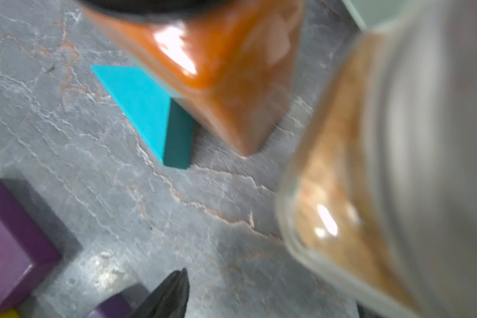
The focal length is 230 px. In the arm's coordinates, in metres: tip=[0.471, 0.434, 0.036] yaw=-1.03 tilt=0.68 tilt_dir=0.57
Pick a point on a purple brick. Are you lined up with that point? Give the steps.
Purple brick: pixel (7, 255)
Where the gripper would land if lowered straight down: (273, 266)
Error right in the image ≈ -0.125 m
Error up in the image ≈ 0.005 m
Image right, in the arm's axes = (cos(yaw), sin(yaw)) = (cos(-1.03), sin(-1.03)) = (0.515, -0.857)
Image up, in the arm's axes = (-sin(yaw), cos(yaw)) = (0.857, 0.515)
Move = error right · image right + error up · image up = -0.125 · (0.515, -0.857) + 0.005 · (0.857, 0.515) = (-0.060, 0.110) m
New position = tip + move = (0.471, 0.434) + (-0.060, 0.110) = (0.411, 0.544) m
Distance to move = √((-0.060)² + 0.110²) = 0.125 m
Lined up (within 0.02 m)? 0.125 ≥ 0.02, so no
